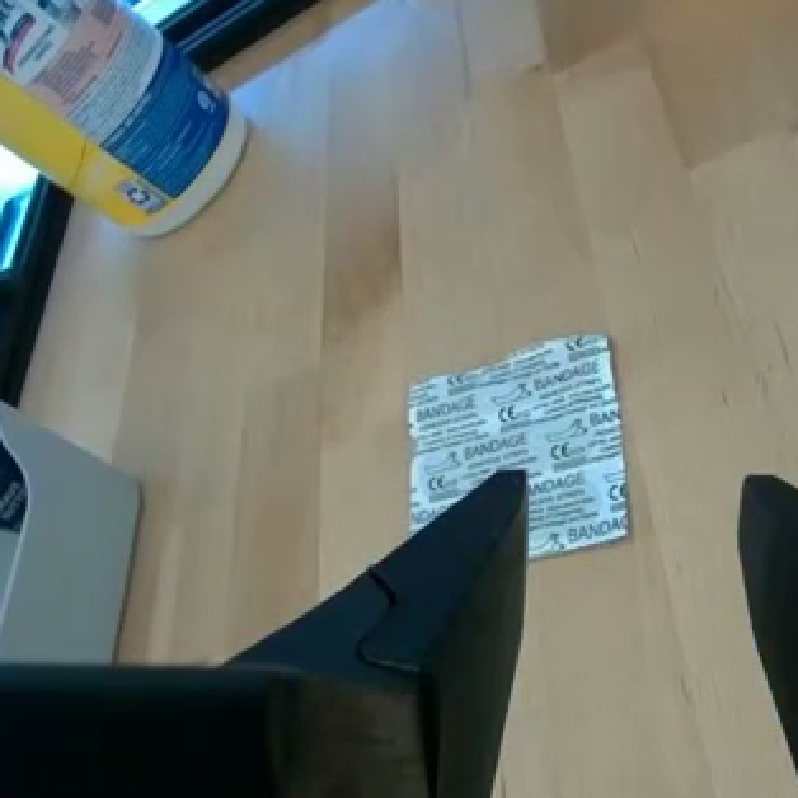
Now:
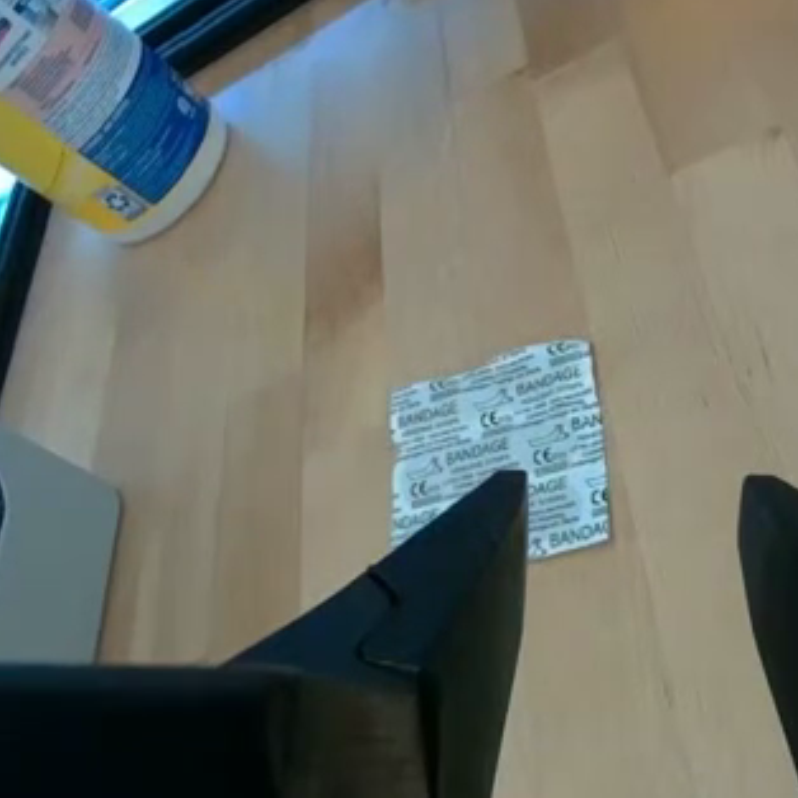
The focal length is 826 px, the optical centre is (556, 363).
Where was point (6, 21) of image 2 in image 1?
[30, 16]
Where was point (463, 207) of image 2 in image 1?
[482, 202]
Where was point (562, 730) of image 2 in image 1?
[579, 725]
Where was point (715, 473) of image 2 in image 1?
[729, 471]
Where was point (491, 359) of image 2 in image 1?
[510, 354]
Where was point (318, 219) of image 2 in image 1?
[337, 214]
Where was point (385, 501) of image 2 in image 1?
[403, 496]
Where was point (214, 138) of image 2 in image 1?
[234, 133]
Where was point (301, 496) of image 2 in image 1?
[318, 490]
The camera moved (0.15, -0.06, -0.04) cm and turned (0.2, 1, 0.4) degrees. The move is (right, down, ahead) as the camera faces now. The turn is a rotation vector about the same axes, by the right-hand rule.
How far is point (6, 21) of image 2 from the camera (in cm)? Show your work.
Same point in image 1: (30, 16)
Lens distortion: small
Corrected for the turn = (30, 16) rotated by (-0.2, -1, -0.4) degrees = (8, 19)
Parallax in x = 8 - 6 = 2 px, too small to triangulate
Estimated depth ≈ 40.2 cm
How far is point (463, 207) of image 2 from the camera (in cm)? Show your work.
Same point in image 1: (482, 202)
Lens distortion: small
Corrected for the turn = (482, 202) rotated by (-0.2, -1, -0.4) degrees = (466, 205)
Parallax in x = 466 - 463 = 3 px, too small to triangulate
Estimated depth ≈ 38.5 cm
